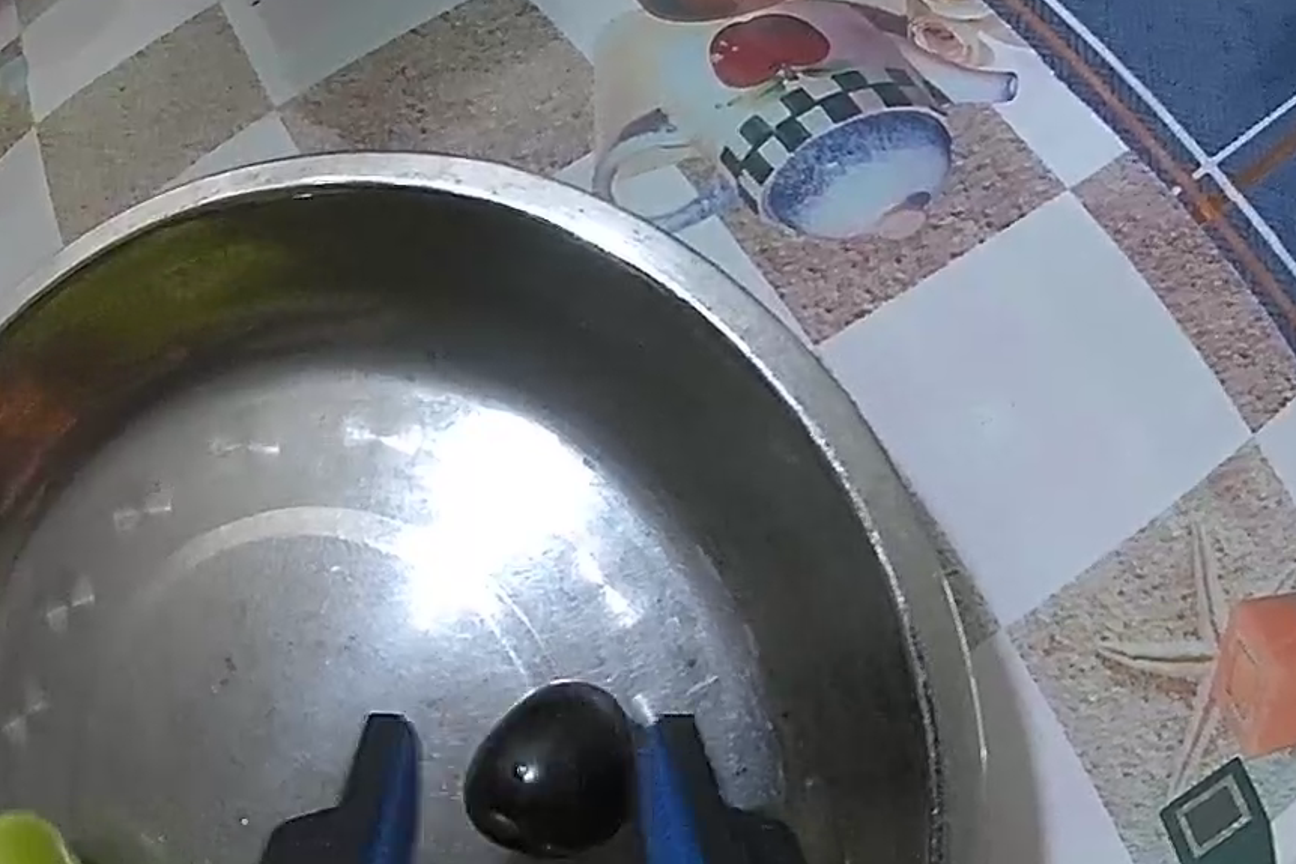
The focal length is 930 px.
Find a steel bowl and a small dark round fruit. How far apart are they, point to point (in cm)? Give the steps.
Steel bowl: at (313, 445), depth: about 17.9 cm
Small dark round fruit: at (555, 764), depth: about 11.3 cm
Gap in the image plane: about 6.3 cm
Depth gap = 17.9 - 11.3 = 6.6 cm
Straight-line distance = sqrt(gap in the image plane^2 + depth gap^2) = sqrt(6.3^2 + 6.6^2) = 9.1 cm
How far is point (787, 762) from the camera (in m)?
0.140
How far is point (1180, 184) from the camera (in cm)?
14.7
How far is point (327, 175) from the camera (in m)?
0.157
